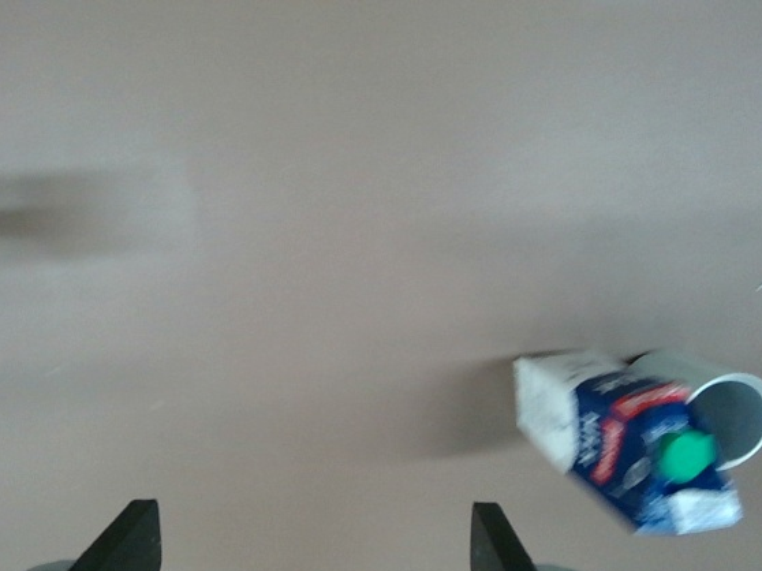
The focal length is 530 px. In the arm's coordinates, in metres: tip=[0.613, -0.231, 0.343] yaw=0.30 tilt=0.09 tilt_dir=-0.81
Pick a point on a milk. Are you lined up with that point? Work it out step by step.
Milk: pixel (617, 441)
Spot straight below the gripper: (322, 336)
Gap right in the picture: about 0.205 m
Gap up in the picture: about -0.052 m
Picture right, in the arm's axes = (cos(yaw), sin(yaw)) = (cos(0.30), sin(0.30)) = (0.955, 0.296)
Picture up, in the arm's axes = (-sin(yaw), cos(yaw)) = (-0.296, 0.955)
Move = gap right * picture right + gap up * picture up = 0.205 * (0.955, 0.296) + (-0.052) * (-0.296, 0.955) = (0.211, 0.011) m
Target = tip + move = (0.613, -0.231) + (0.211, 0.011) = (0.824, -0.220) m
Length of the move = sqrt(0.211^2 + 0.011^2) = 0.211 m
Lined up (within 0.02 m)? 0.211 >= 0.02, so no
